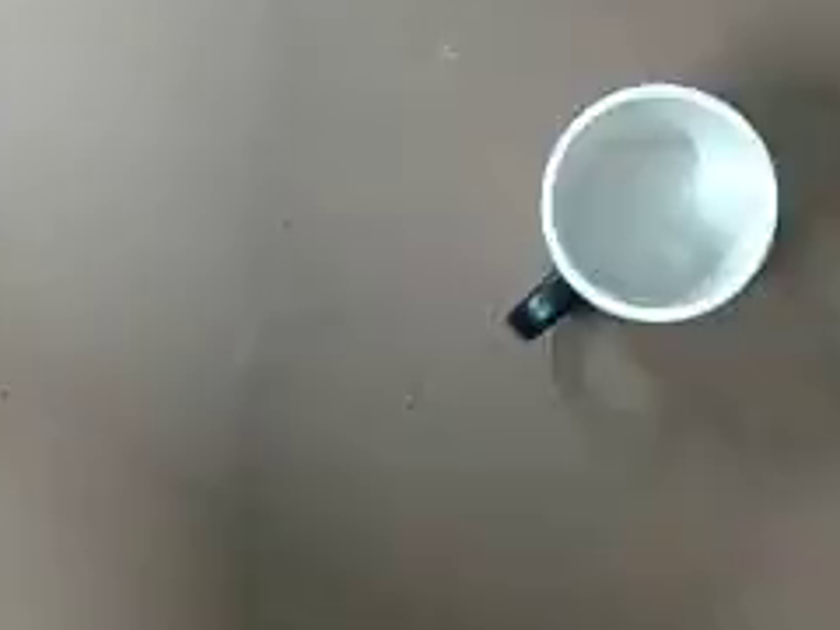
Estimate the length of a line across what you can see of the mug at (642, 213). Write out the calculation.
Actual span ≈ 10.0 cm
Endpoints: (642, 85), (642, 320)
Span in the image = 320 - 85 = 235 px
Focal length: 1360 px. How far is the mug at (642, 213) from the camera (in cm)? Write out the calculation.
Distance from the camera = focal length · actual span / span in the image = 1360 · 10.0 / 235 = 57.9 cm
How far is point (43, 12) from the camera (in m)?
0.624
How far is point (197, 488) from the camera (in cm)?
63.1
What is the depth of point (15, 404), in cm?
63.0
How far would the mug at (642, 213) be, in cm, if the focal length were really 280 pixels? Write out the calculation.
Distance from the camera = focal length · actual span / span in the image = 280 · 10.0 / 235 = 11.9 cm
